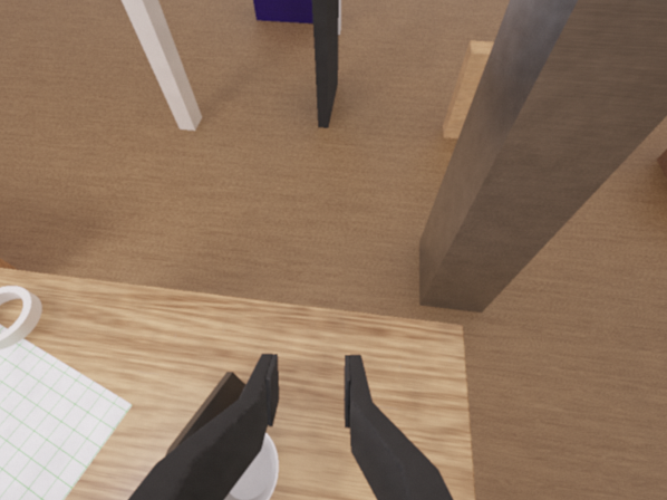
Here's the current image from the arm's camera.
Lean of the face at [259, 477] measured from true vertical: 90 deg
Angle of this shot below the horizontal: 58 deg
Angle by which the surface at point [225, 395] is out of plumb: 0 deg
